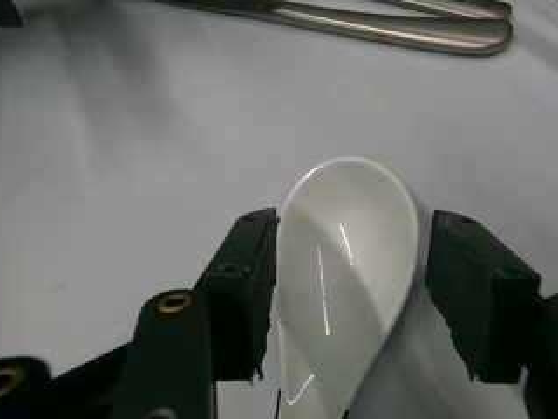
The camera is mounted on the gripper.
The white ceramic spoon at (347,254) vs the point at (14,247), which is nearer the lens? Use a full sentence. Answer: From the camera's viewpoint, the closer of the white ceramic spoon at (347,254) and the point at (14,247) is the white ceramic spoon at (347,254).
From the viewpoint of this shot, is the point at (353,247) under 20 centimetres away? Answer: Yes
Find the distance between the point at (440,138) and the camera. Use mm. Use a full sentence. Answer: The estimated depth of the point at (440,138) from the camera is 132 millimetres.
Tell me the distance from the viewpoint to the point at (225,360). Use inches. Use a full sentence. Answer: In camera coordinates, the point at (225,360) has a depth of 2.8 inches.
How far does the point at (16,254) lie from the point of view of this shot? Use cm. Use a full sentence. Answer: The range from the camera to the point at (16,254) is 16.9 centimetres.
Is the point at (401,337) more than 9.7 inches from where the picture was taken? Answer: No
